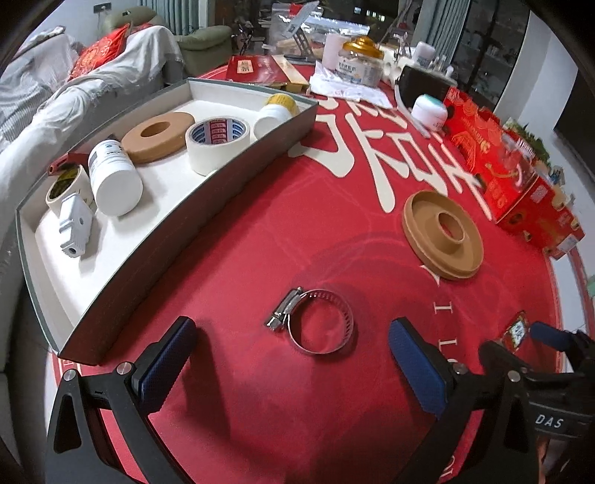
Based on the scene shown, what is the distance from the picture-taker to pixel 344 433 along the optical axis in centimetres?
9.0

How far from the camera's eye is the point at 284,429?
0.090 metres

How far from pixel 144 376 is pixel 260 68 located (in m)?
0.439

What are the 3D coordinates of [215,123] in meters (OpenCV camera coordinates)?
(-0.066, -0.113, 0.166)

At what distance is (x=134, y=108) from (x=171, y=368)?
11.50 inches

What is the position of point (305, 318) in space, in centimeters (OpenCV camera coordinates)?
(0.7, 3.5, 12.2)

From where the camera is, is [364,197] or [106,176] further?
[364,197]

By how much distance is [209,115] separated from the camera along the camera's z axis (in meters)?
0.225

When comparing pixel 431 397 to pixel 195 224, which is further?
pixel 195 224

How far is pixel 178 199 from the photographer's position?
150 mm

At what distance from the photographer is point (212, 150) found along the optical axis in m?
0.145

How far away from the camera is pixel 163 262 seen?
11.8 centimetres

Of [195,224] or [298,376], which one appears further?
[195,224]

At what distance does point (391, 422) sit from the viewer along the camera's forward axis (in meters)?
0.093

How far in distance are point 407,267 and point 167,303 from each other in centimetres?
15.7

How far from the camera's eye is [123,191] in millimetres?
124

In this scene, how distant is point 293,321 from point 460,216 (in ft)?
0.595
